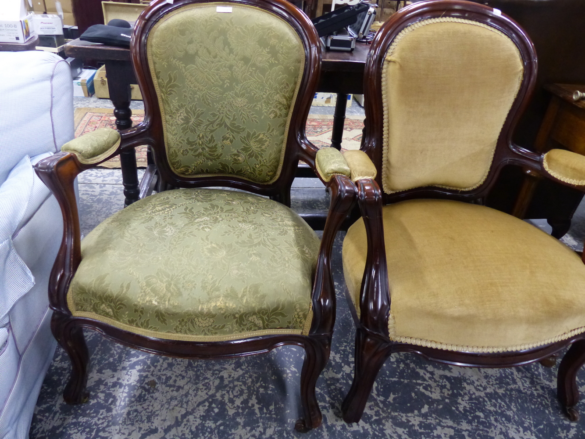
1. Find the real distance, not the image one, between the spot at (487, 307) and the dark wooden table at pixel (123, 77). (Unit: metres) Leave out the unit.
1.42
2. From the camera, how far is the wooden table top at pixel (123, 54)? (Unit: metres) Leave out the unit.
1.81
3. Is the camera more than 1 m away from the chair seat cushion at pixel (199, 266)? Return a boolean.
true
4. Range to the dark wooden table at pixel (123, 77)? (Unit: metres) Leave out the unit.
1.87
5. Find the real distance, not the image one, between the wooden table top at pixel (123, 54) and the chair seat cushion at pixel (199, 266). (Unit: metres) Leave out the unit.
0.90
